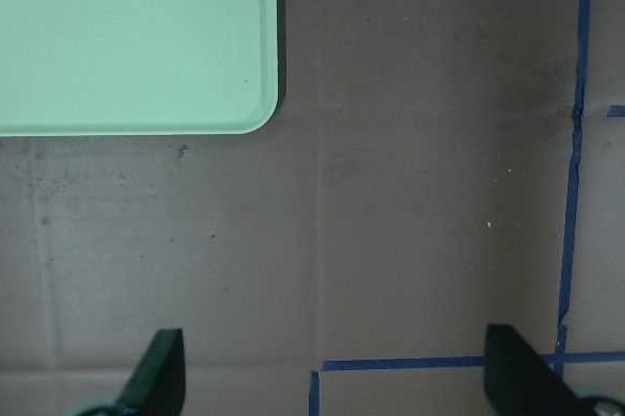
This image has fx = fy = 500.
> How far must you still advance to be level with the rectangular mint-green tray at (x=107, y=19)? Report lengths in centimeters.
27 centimeters.
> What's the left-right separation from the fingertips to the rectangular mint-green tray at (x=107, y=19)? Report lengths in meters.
0.17 meters to the left.
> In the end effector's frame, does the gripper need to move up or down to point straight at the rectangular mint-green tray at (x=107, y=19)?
Up.
